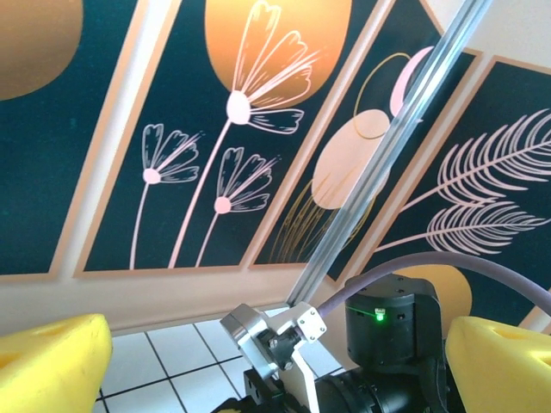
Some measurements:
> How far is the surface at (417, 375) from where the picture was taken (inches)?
The depth is 10.0 inches.
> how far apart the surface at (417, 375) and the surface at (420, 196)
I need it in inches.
Around 23.0 inches.
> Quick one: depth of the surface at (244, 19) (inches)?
Roughly 17.2 inches from the viewpoint.
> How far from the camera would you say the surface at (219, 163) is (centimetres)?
Looks like 53.8 centimetres.
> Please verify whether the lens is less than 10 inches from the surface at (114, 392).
no
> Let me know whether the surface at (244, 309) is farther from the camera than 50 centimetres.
no
